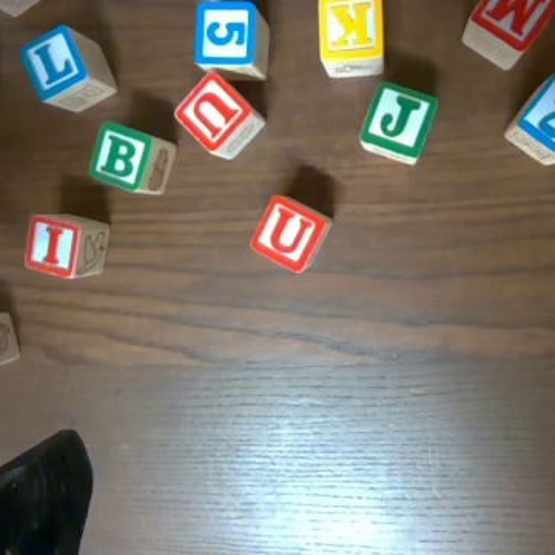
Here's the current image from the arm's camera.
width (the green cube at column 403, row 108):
0.029 metres
